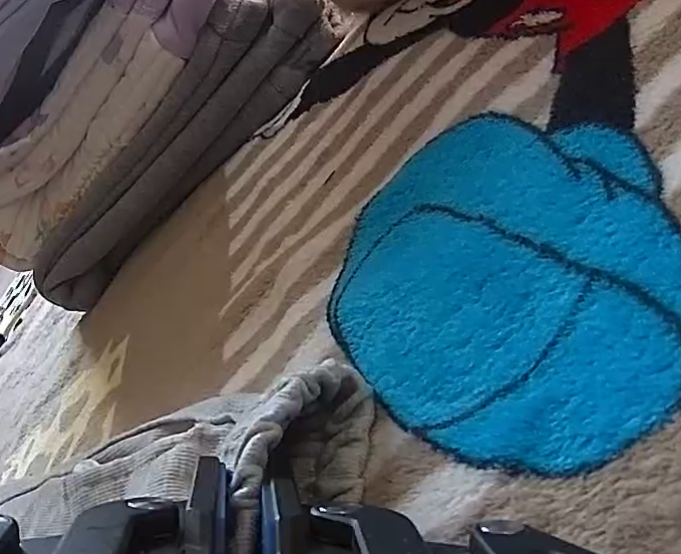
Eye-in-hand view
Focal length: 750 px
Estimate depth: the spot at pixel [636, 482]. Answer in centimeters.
9.7 cm

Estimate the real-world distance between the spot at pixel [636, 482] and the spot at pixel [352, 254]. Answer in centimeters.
12.4 cm

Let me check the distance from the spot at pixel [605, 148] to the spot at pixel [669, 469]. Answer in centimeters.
7.3 cm

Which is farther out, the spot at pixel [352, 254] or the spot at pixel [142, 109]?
the spot at pixel [142, 109]

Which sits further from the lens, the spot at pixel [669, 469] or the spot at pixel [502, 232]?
the spot at pixel [502, 232]

